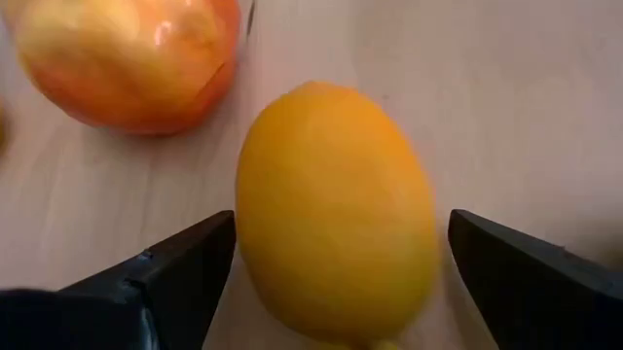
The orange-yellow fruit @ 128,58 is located 8.8cm from the end effector's fingertips.
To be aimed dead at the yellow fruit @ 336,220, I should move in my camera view up.
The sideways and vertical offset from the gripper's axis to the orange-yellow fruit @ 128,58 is 6.7cm left and 5.5cm up.
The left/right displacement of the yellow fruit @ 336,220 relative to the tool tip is 0.4cm left.
